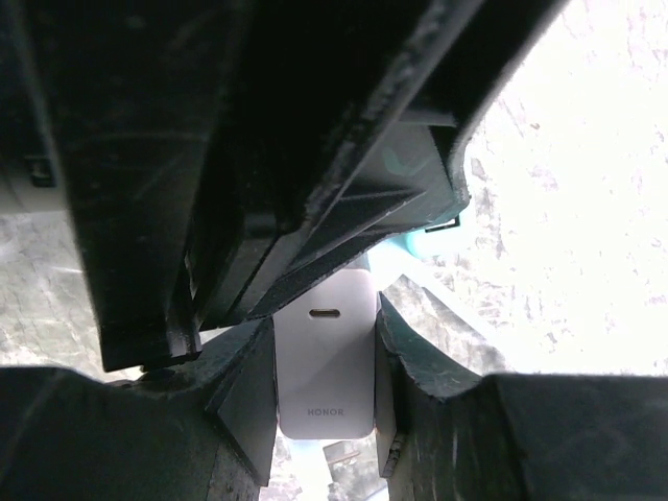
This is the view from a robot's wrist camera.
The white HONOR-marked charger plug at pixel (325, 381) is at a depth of 12.3 cm.
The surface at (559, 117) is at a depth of 21.0 cm.
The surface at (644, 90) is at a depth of 21.4 cm.
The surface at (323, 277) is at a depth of 10.6 cm.
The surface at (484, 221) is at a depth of 21.7 cm.
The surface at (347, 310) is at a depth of 11.9 cm.
